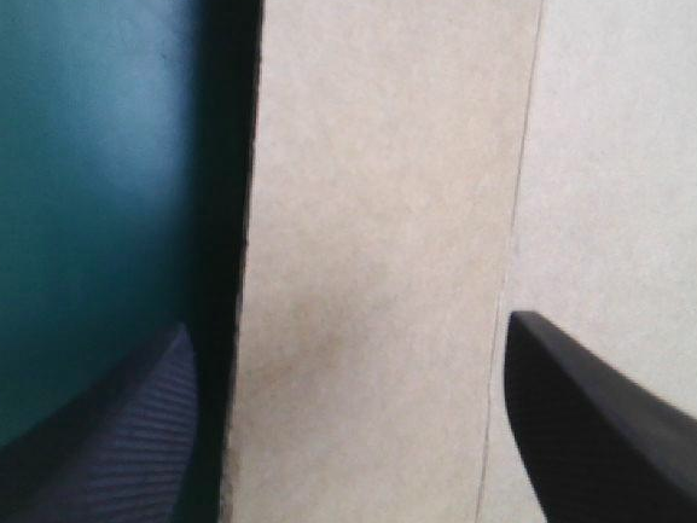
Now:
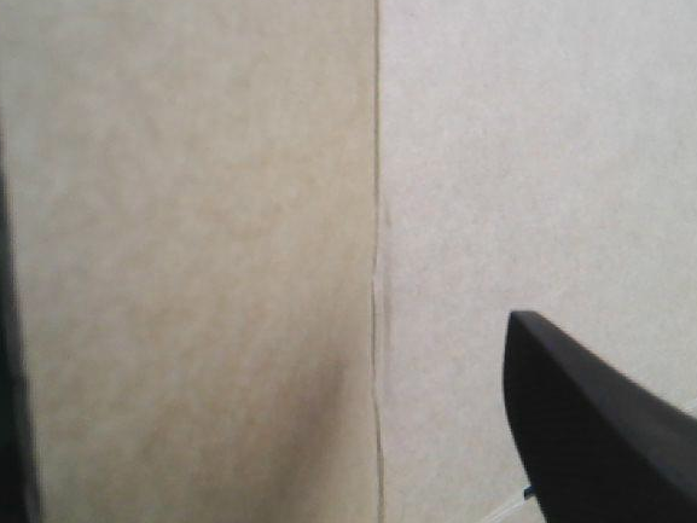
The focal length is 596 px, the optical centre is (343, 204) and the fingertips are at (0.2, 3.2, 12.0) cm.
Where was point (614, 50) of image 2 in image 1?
out of view
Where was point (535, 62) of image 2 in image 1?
[643, 137]
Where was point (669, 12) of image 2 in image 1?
out of view
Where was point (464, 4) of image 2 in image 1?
[593, 88]
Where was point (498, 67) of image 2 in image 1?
[613, 138]
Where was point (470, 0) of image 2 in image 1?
[598, 85]
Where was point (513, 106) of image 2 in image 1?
[622, 171]
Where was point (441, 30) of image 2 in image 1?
[574, 106]
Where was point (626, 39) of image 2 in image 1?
out of view
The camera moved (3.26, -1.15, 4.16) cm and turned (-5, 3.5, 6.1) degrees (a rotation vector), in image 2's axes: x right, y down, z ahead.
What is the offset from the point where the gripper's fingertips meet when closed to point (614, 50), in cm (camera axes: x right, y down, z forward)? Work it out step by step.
Same point in image 1: out of view, so can't triangulate
Depth by eye ≈ 18.3 cm
Right of the camera = (x - centre x) × depth / focal length = (614 - 343) × 18.3 / 596 = 8.3 cm
Down from the camera = (y - centre y) × depth / focal length = (50 - 204) × 18.3 / 596 = -4.7 cm
Offset = (right, down, depth) - fingertips = (8.3, -4.7, 18.3) - (0.2, 3.2, 12.0) = (8.1, -7.9, 6.3) cm
Would closing now pinch that exact spot? no
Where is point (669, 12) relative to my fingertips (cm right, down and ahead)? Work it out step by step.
Same point in image 1: out of view, so can't triangulate
Depth by eye ≈ 19.1 cm
Right of the camera ≈ 10.3 cm
Down from the camera ≈ -6.1 cm
Offset = (right, down, depth) - fingertips = (10.3, -6.1, 19.1) - (0.2, 3.2, 12.0) = (10.1, -9.3, 7.1) cm
Would closing now pinch that exact spot? no
